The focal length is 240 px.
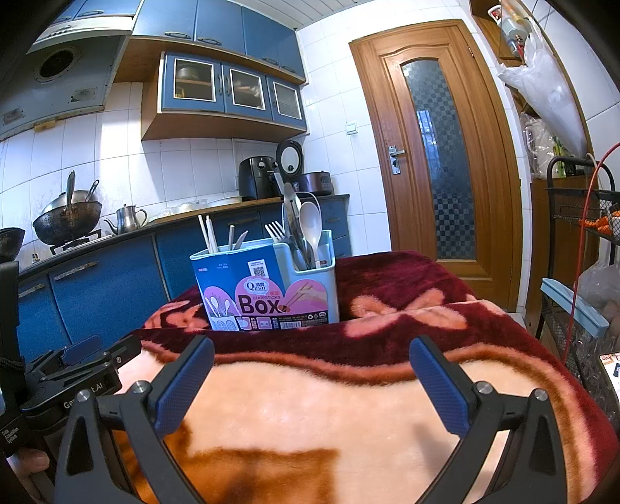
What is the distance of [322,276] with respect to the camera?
0.28 m

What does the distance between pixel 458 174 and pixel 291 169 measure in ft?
3.58

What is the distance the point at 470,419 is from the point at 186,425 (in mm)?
192

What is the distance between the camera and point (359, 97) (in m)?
1.25

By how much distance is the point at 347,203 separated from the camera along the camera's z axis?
5.144 feet

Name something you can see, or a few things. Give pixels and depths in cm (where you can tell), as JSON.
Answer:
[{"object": "white spoon", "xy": [312, 229], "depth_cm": 31.0}, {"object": "black wire rack", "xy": [551, 223]}, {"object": "fork", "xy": [276, 230], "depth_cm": 32.8}]

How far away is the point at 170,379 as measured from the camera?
0.07 meters

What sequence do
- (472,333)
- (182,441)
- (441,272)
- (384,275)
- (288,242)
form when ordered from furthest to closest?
(384,275), (441,272), (288,242), (472,333), (182,441)

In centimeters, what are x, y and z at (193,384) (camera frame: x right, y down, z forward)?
(-5.0, 4.9, 8.4)

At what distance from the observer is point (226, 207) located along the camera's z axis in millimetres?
820

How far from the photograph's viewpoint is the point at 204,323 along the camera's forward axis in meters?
0.37

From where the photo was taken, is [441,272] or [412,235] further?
[412,235]

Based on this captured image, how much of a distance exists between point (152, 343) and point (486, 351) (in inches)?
16.26

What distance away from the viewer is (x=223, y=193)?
53.84 inches

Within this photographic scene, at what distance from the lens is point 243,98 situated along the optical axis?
3.470ft

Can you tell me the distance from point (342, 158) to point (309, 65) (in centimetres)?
85.5

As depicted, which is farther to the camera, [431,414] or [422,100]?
[422,100]

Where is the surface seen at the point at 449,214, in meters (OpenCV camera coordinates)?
(0.810, -0.315, 1.190)
